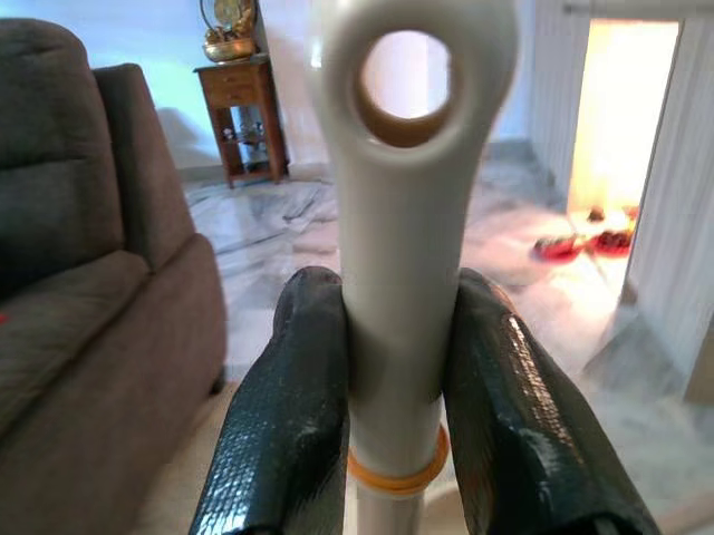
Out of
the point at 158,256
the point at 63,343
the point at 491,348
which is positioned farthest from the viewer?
the point at 158,256

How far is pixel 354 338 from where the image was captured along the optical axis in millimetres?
81

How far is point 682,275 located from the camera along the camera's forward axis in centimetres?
103.3

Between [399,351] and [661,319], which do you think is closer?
[399,351]

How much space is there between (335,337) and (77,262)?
877 millimetres

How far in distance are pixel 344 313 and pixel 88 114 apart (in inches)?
35.14

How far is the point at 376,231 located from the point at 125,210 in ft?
2.978

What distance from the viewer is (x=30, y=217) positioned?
76.7 centimetres

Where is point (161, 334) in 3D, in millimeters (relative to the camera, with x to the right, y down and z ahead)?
(-379, 131, 869)

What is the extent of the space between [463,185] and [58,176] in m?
0.890

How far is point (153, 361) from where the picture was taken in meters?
0.849

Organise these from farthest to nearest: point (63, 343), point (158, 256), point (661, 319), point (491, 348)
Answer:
1. point (661, 319)
2. point (158, 256)
3. point (63, 343)
4. point (491, 348)

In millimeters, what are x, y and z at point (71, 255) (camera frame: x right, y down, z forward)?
(-501, -17, 793)

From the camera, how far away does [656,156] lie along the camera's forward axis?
45.29 inches

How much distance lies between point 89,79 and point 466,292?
92.6cm

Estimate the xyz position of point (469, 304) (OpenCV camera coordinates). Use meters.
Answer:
(0.020, 0.007, 0.086)

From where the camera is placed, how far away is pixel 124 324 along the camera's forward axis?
798 millimetres

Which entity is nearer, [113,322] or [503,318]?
[503,318]

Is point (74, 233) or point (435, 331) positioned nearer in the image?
point (435, 331)

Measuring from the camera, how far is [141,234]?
0.872 m

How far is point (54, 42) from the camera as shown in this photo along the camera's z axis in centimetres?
76.8

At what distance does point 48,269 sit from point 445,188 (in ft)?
2.969

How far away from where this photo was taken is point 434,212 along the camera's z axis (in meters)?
0.069
